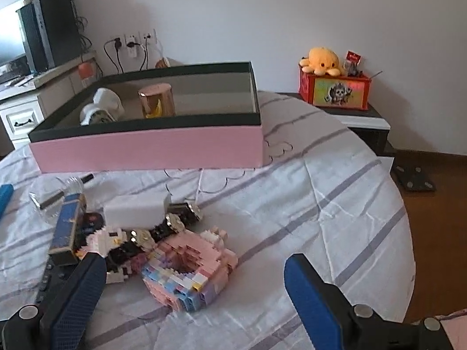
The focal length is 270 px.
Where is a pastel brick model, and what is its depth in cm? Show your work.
Position in the image: (188, 269)
Edge pixels: (149, 290), (230, 250)
Span in the image = √((230 - 149)² + (290 - 250)²) = 90 px
Physical span ≈ 5.8 cm
Distance = focal length × physical span / span in the image = 270 × 5.8 / 90 = 17.4 cm
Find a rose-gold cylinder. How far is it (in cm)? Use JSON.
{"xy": [155, 98], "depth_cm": 33.9}
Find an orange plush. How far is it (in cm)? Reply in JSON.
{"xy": [322, 61], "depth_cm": 100.0}
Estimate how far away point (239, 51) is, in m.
1.218
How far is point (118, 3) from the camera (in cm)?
113.5
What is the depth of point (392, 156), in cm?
99.6
